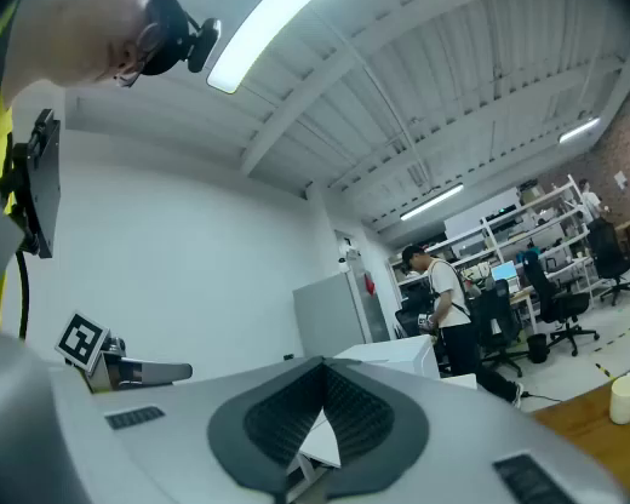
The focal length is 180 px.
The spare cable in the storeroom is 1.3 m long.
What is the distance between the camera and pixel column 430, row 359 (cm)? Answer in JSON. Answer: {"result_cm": 61.9}
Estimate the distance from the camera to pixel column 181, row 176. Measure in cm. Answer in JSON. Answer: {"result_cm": 124.8}
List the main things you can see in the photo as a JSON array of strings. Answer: ["gripper", "person wearing glasses", "man in a black cap", "office chairs", "white shelves", "ceiling lights", "grey cabinet", "black-and-white square marker", "wooden surface", "computer screen"]
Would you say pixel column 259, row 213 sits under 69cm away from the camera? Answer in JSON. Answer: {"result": false}
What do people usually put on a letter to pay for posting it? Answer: A postage stamp
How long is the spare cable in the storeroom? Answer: 1.3 m
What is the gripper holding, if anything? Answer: Nothing
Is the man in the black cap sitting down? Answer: No
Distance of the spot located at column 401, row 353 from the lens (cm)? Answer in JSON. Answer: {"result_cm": 60.3}
